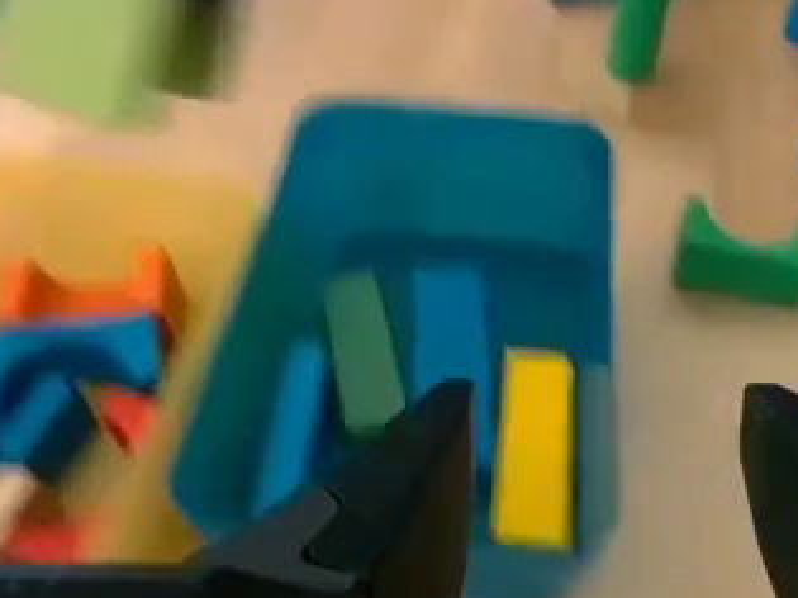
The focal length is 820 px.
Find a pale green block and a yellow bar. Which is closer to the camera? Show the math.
Pale green block: pixel (82, 29), depth ≈ 15.6 cm
Yellow bar: pixel (533, 510), depth ≈ 27.6 cm
Comparison: 15.6 < 27.6
Closer to the camera: pale green block
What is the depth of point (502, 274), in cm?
36.4
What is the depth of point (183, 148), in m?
0.41
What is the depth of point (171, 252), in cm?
32.5
